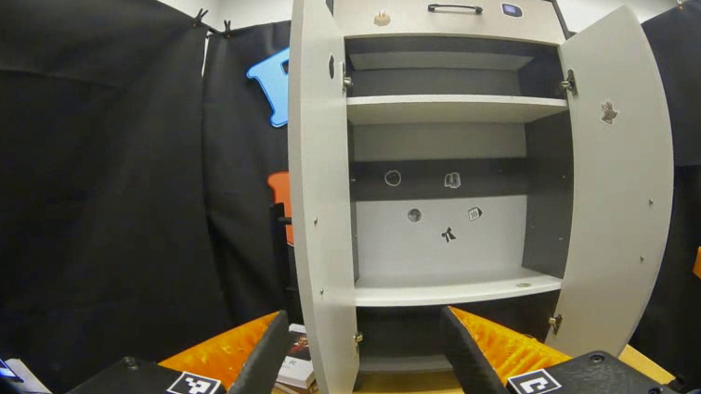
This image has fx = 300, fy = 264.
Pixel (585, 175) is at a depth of 41.4 cm.
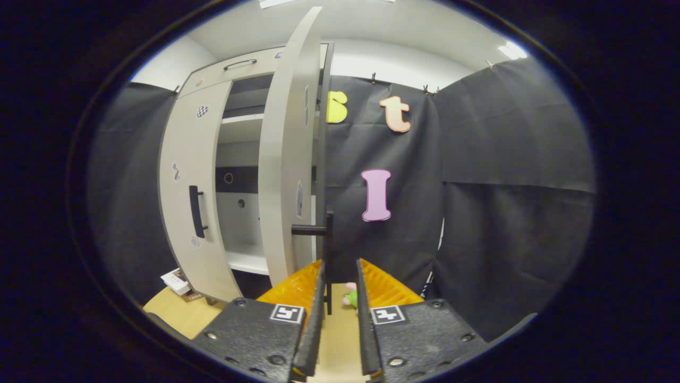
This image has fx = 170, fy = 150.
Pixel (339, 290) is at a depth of 73.0 cm.
